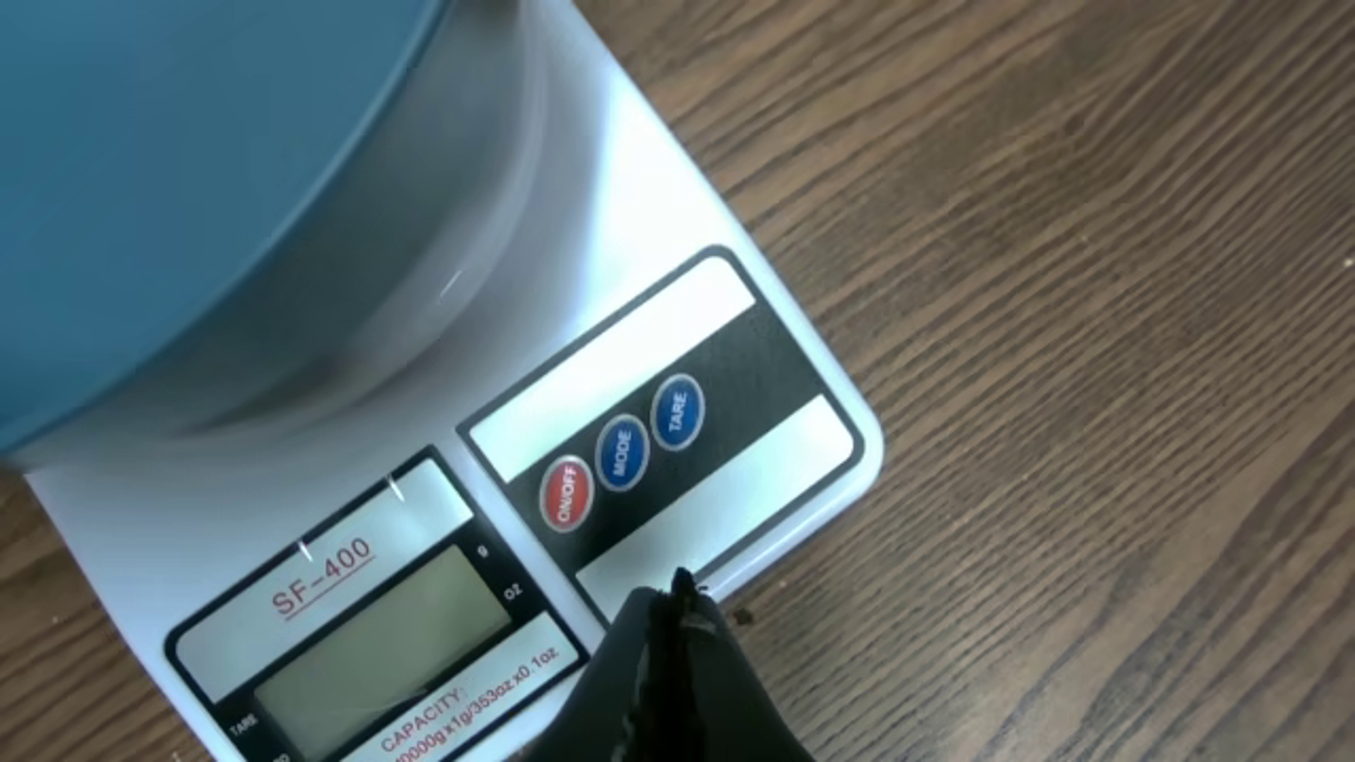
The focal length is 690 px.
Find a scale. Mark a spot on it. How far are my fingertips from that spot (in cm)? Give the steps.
Where the fingertips would meet: pixel (672, 626), depth ≈ 9.5 cm
Scale: pixel (365, 570), depth ≈ 14.1 cm
Ahead = object depth − fingertip depth = 14.1 − 9.5 = 4.6 cm
Right of the fingertips ≈ -6.4 cm
Down from the fingertips ≈ 0.5 cm
Total distance = √(ahead² + right² + down²) = √(4.6² + (-6.4)² + 0.5²) = 7.9 cm
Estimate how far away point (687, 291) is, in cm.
14.5
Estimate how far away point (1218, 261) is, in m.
0.167
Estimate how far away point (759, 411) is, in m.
0.146
